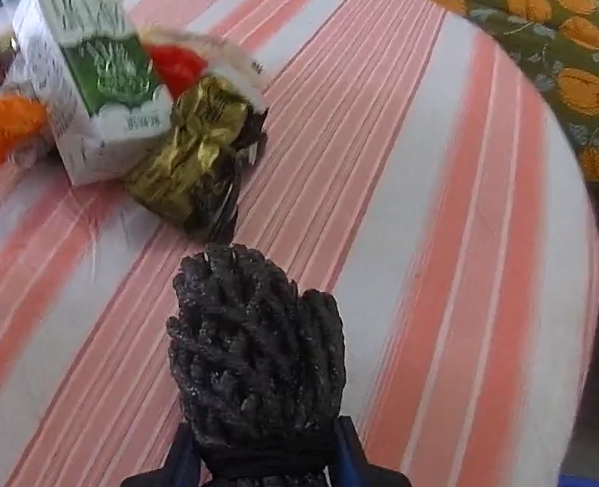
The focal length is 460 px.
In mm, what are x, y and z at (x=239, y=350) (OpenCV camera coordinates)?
(-15, 27, 113)

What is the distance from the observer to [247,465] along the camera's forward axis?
100 mm

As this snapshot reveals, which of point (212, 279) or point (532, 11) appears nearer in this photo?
point (212, 279)

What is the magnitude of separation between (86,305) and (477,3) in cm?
42.6

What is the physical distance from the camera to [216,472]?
0.327ft

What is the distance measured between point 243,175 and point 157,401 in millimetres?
112

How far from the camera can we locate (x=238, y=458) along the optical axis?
10.0 centimetres

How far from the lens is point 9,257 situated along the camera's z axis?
0.194 meters

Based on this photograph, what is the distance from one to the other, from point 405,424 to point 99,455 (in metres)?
0.106

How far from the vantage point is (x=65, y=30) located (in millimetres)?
175

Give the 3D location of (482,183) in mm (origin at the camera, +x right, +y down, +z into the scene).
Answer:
(88, -32, 208)

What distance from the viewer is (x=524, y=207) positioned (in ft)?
0.650

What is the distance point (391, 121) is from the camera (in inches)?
9.38

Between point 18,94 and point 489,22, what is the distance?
392 millimetres

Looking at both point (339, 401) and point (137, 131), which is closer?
point (339, 401)

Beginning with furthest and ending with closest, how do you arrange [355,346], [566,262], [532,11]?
1. [532,11]
2. [566,262]
3. [355,346]

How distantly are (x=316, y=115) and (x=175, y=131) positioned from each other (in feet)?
0.286

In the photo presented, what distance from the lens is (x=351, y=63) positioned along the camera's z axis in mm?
279

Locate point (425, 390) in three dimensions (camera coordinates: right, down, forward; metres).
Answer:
(0.044, 0.049, 0.146)

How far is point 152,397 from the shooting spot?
148 mm

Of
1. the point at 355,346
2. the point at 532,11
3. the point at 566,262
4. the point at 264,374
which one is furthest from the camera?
the point at 532,11

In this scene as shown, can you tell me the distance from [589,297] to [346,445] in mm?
137
